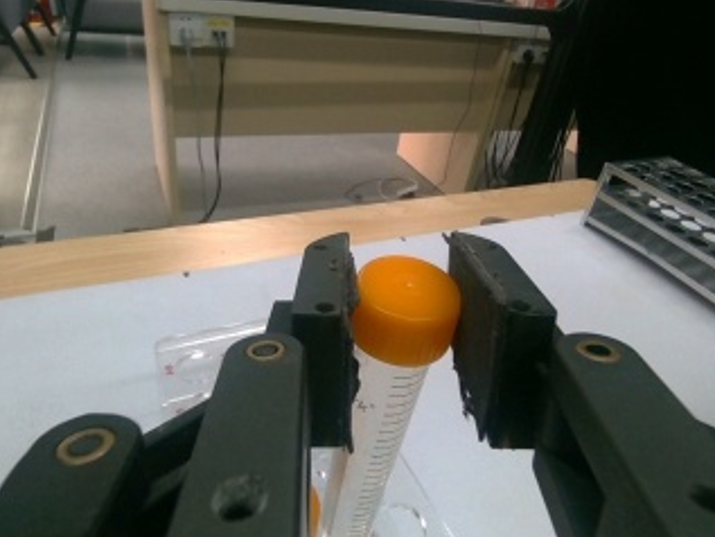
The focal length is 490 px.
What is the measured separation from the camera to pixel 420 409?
30.2 cm

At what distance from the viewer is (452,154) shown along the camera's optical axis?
2.036m

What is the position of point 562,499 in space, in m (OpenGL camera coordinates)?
(0.030, -0.034, -0.071)

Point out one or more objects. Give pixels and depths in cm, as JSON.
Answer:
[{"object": "light wooden desk", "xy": [323, 75], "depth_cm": 150.2}]

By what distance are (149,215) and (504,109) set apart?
4.332 feet

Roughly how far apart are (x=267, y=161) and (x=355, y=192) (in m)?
0.443

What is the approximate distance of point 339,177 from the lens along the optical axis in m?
2.136

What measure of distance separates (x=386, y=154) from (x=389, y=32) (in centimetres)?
94.5

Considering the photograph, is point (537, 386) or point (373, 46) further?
point (373, 46)

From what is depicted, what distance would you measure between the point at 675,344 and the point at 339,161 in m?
1.991

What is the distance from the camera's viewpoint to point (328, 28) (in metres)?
1.426

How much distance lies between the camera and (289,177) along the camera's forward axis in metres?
2.066

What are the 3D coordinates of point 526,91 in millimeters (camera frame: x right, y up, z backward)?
(609, 638, -1770)

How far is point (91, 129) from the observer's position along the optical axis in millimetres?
2233

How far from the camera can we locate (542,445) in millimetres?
80

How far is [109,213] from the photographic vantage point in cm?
167.2

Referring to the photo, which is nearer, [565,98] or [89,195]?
[565,98]

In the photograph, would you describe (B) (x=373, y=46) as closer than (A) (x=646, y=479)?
No
